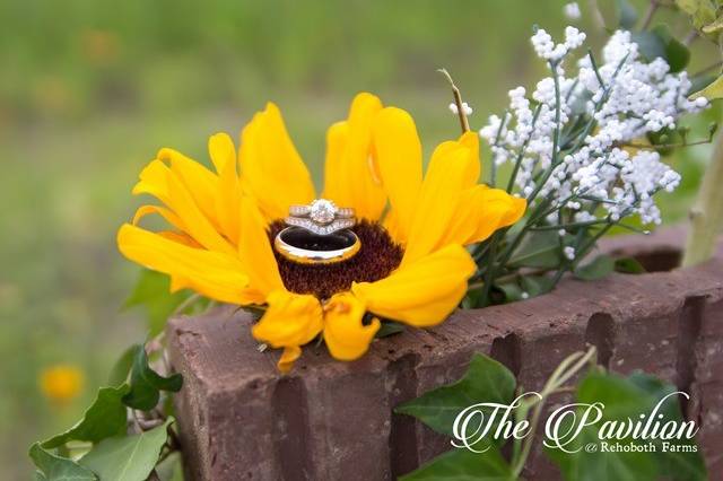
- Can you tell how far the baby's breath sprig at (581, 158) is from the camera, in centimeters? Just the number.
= 38.8
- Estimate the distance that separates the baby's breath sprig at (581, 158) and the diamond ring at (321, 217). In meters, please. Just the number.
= 0.070
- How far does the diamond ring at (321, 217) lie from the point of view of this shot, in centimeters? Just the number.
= 38.3
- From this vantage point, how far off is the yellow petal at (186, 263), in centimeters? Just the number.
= 35.8
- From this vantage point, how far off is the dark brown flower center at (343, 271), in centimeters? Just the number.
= 37.9
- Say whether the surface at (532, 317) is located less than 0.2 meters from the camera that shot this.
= no
